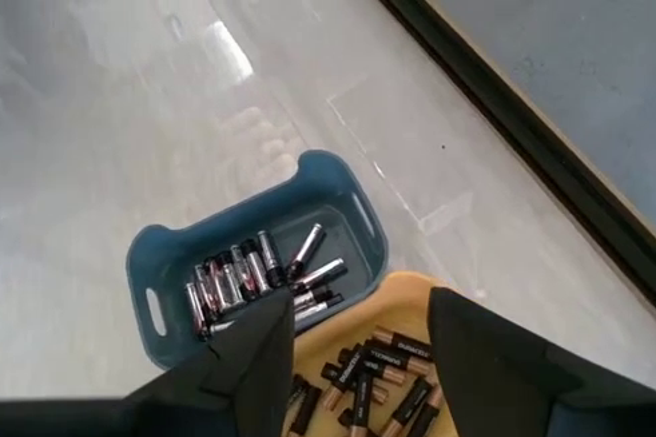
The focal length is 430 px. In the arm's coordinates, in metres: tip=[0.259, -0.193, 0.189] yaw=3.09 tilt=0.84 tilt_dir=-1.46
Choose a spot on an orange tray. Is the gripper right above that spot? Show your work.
Orange tray: at (393, 309)
Going straight down, the gripper lands at: (389, 397)
Offset right in the picture ≈ 0.006 m
Offset up in the picture ≈ 0.053 m
Picture right, in the arm's axes = (cos(yaw), sin(yaw)) = (cos(3.09), sin(3.09)) = (-0.999, 0.052)
Picture up, in the arm's axes = (-sin(yaw), cos(yaw)) = (-0.052, -0.999)
Move = offset right × picture right + offset up × picture up = 0.006 × (-0.999, 0.052) + 0.053 × (-0.052, -0.999) = (-0.009, -0.053) m
Target = tip + move = (0.259, -0.193) + (-0.009, -0.053) = (0.250, -0.246) m
Length of the move = √((-0.009)² + (-0.053)²) = 0.054 m
Lined up (within 0.02 m)? 0.054 ≥ 0.02, so no
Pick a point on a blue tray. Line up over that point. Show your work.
Blue tray: at (321, 198)
Going straight down, the gripper lands at: (389, 397)
Offset right in the picture ≈ -0.040 m
Offset up in the picture ≈ 0.139 m
Picture right, in the arm's axes = (cos(yaw), sin(yaw)) = (cos(3.09), sin(3.09)) = (-0.999, 0.052)
Picture up, in the arm's axes = (-sin(yaw), cos(yaw)) = (-0.052, -0.999)
Move = offset right × picture right + offset up × picture up = -0.040 × (-0.999, 0.052) + 0.139 × (-0.052, -0.999) = (0.033, -0.141) m
Target = tip + move = (0.259, -0.193) + (0.033, -0.141) = (0.292, -0.334) m
Length of the move = √(0.033² + (-0.141)²) = 0.145 m
Lined up before moving (within 0.02 m)? 0.145 ≥ 0.02, so no
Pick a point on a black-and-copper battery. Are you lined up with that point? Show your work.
Black-and-copper battery: at (315, 235)
Going straight down, the gripper lands at: (389, 397)
Offset right in the picture ≈ -0.045 m
Offset up in the picture ≈ 0.111 m
Picture right, in the arm's axes = (cos(yaw), sin(yaw)) = (cos(3.09), sin(3.09)) = (-0.999, 0.052)
Picture up, in the arm's axes = (-sin(yaw), cos(yaw)) = (-0.052, -0.999)
Move = offset right × picture right + offset up × picture up = -0.045 × (-0.999, 0.052) + 0.111 × (-0.052, -0.999) = (0.039, -0.113) m
Target = tip + move = (0.259, -0.193) + (0.039, -0.113) = (0.298, -0.306) m
Length of the move = √(0.039² + (-0.113)²) = 0.120 m
Lined up (within 0.02 m)? 0.120 ≥ 0.02, so no
